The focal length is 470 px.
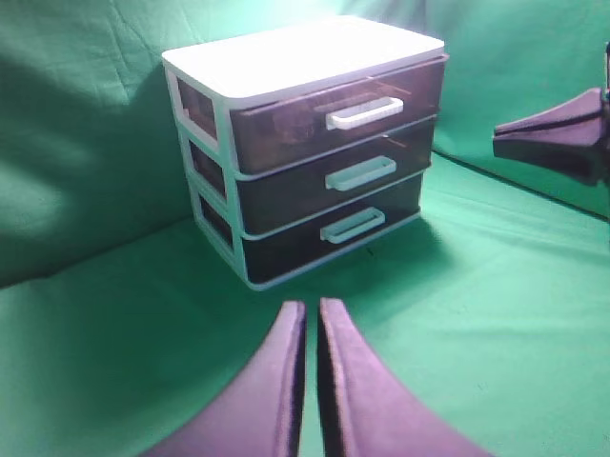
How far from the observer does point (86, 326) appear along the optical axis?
0.634 m

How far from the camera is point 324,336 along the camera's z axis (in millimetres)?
99

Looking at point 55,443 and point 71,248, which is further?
point 71,248

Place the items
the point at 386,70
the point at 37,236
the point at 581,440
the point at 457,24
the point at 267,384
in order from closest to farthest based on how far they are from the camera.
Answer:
the point at 267,384 < the point at 581,440 < the point at 386,70 < the point at 37,236 < the point at 457,24

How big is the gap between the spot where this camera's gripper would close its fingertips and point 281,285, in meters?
0.573

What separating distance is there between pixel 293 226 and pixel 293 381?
0.575m

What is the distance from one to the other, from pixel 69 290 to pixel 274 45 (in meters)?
0.468

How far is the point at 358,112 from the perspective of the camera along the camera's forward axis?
0.597 m

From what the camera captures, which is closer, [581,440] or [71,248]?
[581,440]

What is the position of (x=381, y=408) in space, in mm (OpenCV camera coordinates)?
(12, 30, 73)

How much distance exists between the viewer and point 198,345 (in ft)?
1.972

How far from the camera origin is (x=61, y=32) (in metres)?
0.598

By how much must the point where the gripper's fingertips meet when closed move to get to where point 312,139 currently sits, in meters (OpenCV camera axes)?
(0.007, -0.125, 0.473)

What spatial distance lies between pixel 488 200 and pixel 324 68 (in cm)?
43.3

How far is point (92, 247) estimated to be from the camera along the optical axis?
756 millimetres

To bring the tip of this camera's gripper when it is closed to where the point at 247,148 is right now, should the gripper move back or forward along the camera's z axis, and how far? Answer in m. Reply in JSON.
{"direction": "forward", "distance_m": 0.429}

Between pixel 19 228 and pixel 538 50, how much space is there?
83.7cm

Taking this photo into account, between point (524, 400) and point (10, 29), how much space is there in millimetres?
731

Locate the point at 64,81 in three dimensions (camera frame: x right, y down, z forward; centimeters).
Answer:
(-31.7, -17.4, 62.4)

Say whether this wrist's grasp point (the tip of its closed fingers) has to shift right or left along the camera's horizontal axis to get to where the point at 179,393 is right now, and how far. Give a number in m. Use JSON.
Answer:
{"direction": "left", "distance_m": 0.146}

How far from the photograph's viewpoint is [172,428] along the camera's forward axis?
50.8 cm

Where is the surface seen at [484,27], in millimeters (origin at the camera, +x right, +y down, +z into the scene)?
(311, -322, 818)

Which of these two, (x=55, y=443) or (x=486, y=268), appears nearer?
(x=55, y=443)

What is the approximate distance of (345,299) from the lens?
65.8 cm

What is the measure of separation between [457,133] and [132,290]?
26.67 inches

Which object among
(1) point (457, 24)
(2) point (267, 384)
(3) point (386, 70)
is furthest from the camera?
(1) point (457, 24)

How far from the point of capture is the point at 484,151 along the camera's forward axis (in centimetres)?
91.4
